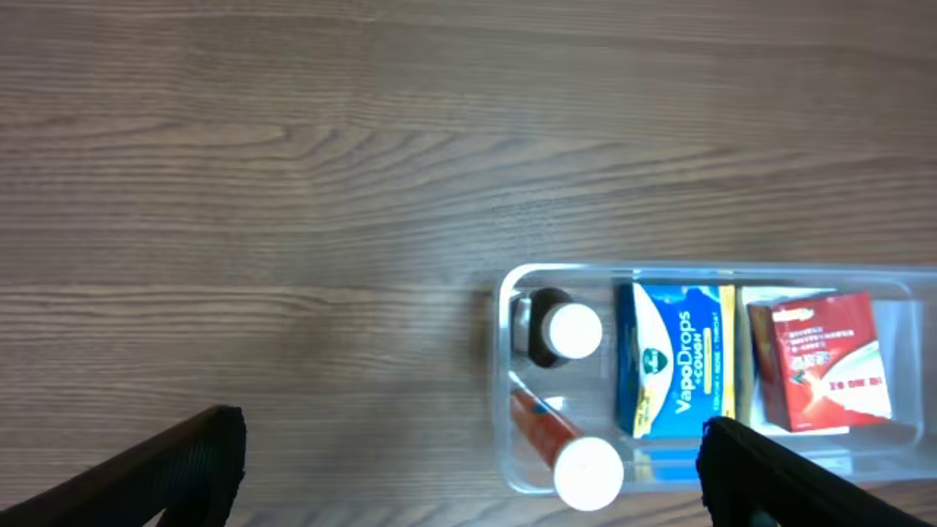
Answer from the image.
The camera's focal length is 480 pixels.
side-to-side offset of the red box at pixel (822, 366) from fingertips
Roughly is fine. -> 24 cm right, approximately.
Give the two-axis move, ignoring depth, that centers the gripper on the container at pixel (880, 453). Roughly is fine. -> 29 cm right and 19 cm down, then it's aligned.
How far away along the pointing direction is the red box at pixel (822, 366) from the gripper fingertips? Roughly is fine. -> Estimated 19 cm.
What's the remaining forward stroke to the container at pixel (880, 453)? Roughly is fine. -> Something like 17 cm.
